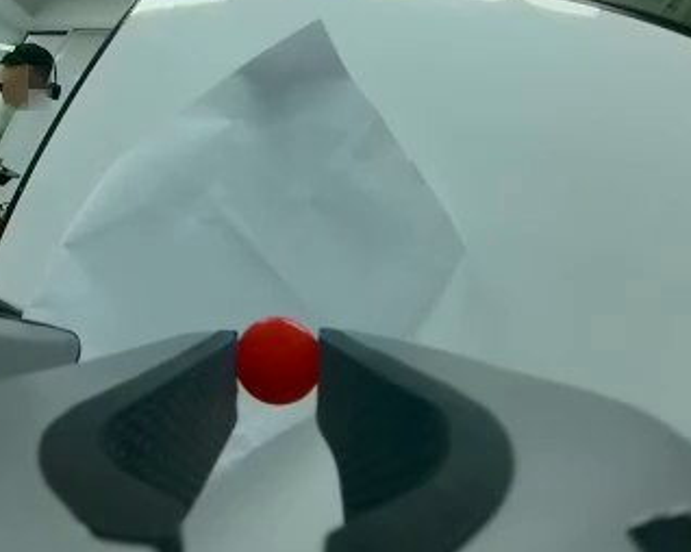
Prompt: Could you estimate how far the spot at [107, 396] is from the camera (cm)? A rough figure will do. Say it as you would aloud.
Response: Six centimetres

Prompt: The spot at [433, 51] and the spot at [350, 357]: distance (cm)? A rough figure will do. Say it as you would aloud.
Response: Thirty-one centimetres

Prompt: Along the viewing direction, how far away is the spot at [350, 357] (cm)? A rough figure will do. Say it as you would aloud.
Response: Ten centimetres

Prompt: Between the spot at [329, 463] and the spot at [505, 166], how far is it (cm)? A rough figure will do. Say it as you would aloud.
Response: Twenty-seven centimetres

